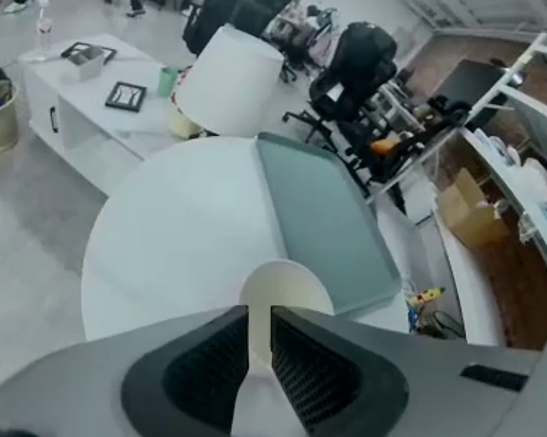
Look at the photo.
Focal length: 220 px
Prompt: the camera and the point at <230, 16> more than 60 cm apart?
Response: Yes.

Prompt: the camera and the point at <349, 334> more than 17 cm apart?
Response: No.

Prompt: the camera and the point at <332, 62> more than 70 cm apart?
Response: Yes.

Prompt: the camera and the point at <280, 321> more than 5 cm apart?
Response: Yes.

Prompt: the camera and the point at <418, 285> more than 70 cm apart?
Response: Yes.

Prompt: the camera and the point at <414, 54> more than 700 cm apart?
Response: No.

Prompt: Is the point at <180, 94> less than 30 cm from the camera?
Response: No.

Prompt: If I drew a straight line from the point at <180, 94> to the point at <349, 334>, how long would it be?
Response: 47.4 cm

